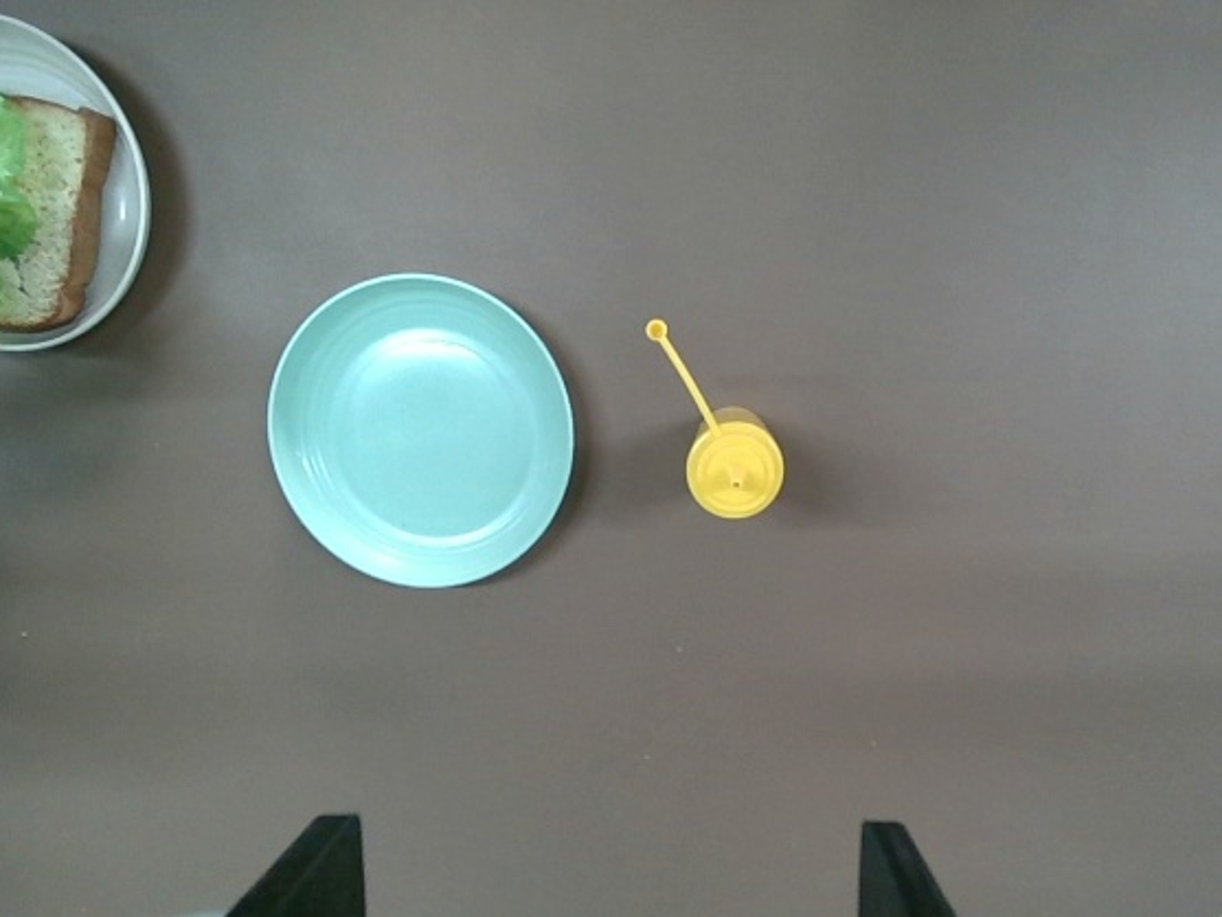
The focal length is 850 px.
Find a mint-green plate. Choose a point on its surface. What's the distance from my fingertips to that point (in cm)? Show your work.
Where the fingertips would meet: pixel (618, 839), depth ≈ 16.4 cm
Mint-green plate: pixel (422, 437), depth ≈ 56.1 cm
Forward = object depth - fingertip depth = 56.1 - 16.4 = 39.7 cm
Right of the fingertips ≈ -15.6 cm
Down from the fingertips ≈ -12.1 cm
Distance = √(forward² + right² + down²) = √(39.7² + (-15.6)² + (-12.1)²) = 44.3 cm
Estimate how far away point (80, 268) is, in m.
0.539
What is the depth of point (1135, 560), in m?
0.554
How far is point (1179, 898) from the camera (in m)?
0.598
